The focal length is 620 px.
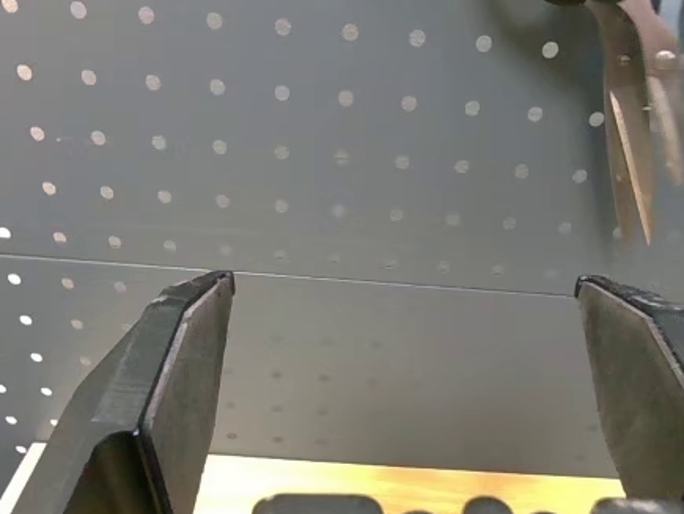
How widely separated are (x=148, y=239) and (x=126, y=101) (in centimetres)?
6.1

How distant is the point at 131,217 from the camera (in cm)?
26.5

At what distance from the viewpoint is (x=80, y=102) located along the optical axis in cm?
23.8

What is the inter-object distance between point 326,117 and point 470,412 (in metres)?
0.176

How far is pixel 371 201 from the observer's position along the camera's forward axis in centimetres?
25.6

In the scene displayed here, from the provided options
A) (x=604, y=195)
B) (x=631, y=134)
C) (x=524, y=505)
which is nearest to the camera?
(x=631, y=134)

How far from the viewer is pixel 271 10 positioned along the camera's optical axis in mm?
217

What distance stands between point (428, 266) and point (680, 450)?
19.1cm

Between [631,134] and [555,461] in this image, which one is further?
[555,461]

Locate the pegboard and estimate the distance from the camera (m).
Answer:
(335, 151), 0.245 m

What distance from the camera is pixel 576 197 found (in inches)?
9.92

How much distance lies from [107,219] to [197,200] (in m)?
0.040

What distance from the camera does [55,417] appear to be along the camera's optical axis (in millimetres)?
333

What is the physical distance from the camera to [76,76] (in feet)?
0.764

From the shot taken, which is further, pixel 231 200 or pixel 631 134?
pixel 231 200

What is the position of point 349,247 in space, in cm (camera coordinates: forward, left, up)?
(26.9, -0.3, 0.4)

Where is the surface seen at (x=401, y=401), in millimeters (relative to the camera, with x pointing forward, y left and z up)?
(318, -31, -74)

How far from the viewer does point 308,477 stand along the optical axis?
34.0 cm
